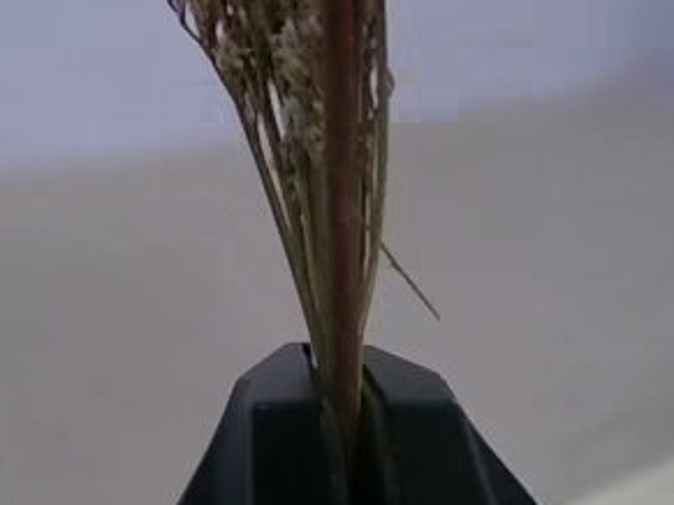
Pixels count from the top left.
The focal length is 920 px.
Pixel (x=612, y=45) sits 898 mm from the camera.
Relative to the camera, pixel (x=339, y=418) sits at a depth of 82 mm.
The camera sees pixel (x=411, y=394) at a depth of 81 mm.
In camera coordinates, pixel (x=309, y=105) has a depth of 84 mm.
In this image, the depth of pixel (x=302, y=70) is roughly 84 mm.
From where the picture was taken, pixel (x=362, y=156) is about 84 mm away.
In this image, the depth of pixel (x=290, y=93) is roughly 86 mm.
